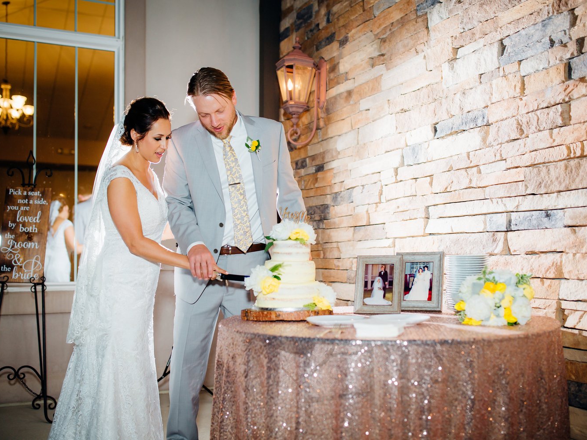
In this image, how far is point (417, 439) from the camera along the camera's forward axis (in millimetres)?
1380

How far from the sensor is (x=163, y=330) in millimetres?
4267

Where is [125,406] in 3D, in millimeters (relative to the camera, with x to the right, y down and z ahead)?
(-699, 777, 2262)

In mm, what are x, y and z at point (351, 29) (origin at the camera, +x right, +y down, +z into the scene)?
(378, -1246, 3538)

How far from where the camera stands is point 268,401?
149 centimetres

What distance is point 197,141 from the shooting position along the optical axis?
8.38 feet

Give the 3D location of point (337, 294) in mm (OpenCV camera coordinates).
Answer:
(297, 497, 3605)

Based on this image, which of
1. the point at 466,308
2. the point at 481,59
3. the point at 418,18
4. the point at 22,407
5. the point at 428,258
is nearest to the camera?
the point at 466,308

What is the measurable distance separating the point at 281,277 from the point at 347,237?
5.68 feet

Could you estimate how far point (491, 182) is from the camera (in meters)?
2.39

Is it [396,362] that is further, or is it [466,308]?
[466,308]

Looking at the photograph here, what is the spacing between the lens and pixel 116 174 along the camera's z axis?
239cm

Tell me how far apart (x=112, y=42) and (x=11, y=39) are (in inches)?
29.0

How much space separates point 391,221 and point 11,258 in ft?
8.98

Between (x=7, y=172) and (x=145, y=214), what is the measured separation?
2.17 m

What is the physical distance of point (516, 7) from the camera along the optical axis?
7.46ft

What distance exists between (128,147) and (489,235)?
1.73m

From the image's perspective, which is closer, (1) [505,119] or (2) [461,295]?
(2) [461,295]

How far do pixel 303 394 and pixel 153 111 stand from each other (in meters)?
1.59

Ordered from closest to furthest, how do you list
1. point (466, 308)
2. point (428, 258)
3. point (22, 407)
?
1. point (466, 308)
2. point (428, 258)
3. point (22, 407)

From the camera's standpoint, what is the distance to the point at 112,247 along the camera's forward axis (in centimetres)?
241

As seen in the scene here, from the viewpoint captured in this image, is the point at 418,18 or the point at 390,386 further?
the point at 418,18

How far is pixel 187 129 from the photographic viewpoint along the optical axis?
2.61 metres
